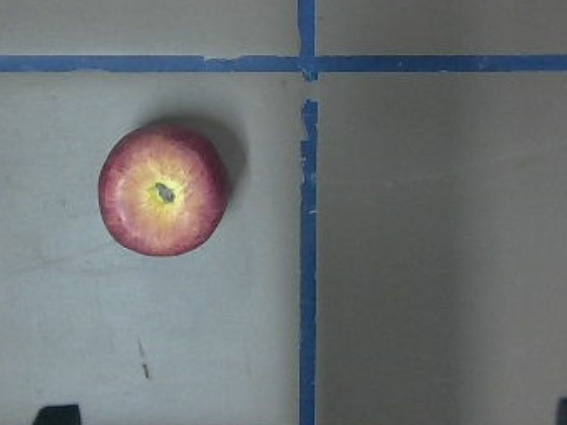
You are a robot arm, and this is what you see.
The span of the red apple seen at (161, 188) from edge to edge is 6.3 centimetres.
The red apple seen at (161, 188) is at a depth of 38.0 centimetres.
